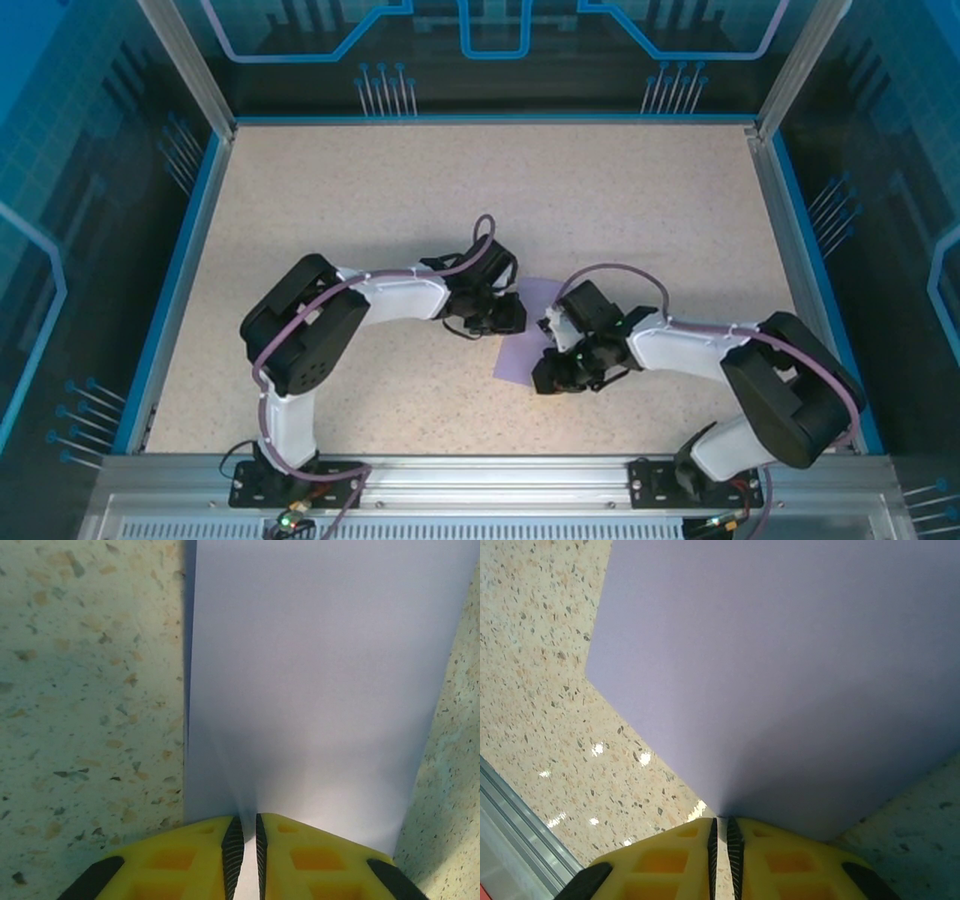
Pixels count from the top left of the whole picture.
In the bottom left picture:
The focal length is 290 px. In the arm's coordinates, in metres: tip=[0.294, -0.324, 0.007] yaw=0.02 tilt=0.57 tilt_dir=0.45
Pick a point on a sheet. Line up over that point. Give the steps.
Sheet: pixel (323, 675)
Going straight down, the gripper lands at: (243, 827)
Offset right in the image ≈ 0.029 m
Offset up in the image ≈ 0.046 m
Image right, in the arm's axes = (cos(yaw), sin(yaw)) = (cos(0.02), sin(0.02)) = (1.000, 0.020)
Image up, in the arm's axes = (-sin(yaw), cos(yaw)) = (-0.020, 1.000)
Move = offset right × image right + offset up × image up = 0.029 × (1.000, 0.020) + 0.046 × (-0.020, 1.000) = (0.028, 0.047) m
New position = tip + move = (0.294, -0.324) + (0.028, 0.047) = (0.322, -0.277) m
Length of the move = √(0.028² + 0.047²) = 0.055 m
Lined up already (within 0.02 m)? 0.055 ≥ 0.02, so no
